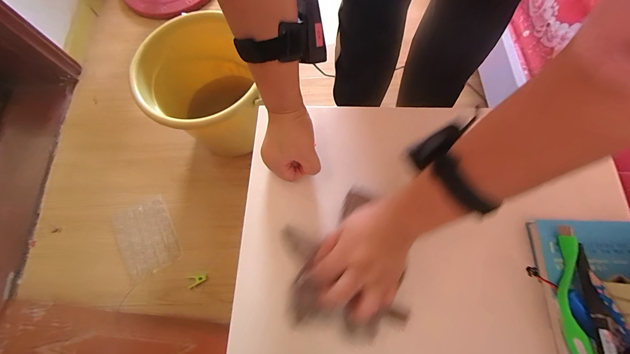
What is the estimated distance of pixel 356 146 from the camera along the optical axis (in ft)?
1.31

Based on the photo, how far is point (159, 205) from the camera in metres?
0.86

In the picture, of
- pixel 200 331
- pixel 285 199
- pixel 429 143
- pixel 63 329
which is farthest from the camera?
pixel 200 331

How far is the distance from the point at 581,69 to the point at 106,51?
4.570 feet

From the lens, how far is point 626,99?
0.530 ft

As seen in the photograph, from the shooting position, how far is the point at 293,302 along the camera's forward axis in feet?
1.07

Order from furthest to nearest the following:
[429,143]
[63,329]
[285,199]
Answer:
[63,329]
[285,199]
[429,143]

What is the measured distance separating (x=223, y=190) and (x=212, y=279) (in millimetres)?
269

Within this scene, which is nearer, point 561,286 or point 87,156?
point 561,286

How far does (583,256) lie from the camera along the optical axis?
1.006 ft

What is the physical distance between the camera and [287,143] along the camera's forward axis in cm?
33.6

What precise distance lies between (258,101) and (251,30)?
417 mm

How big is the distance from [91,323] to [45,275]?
0.689 feet

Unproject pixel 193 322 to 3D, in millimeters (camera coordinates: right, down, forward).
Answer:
(-317, 380, 725)

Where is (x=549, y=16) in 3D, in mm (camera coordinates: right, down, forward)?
(504, -346, 598)

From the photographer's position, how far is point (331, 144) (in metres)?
0.39

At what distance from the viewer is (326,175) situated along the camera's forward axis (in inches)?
14.97

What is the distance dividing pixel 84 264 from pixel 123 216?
162 mm

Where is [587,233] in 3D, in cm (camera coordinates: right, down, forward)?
(31.9, 6.6, 32.5)

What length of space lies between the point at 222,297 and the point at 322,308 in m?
0.57

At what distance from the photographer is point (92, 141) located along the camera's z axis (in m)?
0.92

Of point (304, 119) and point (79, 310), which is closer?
point (304, 119)
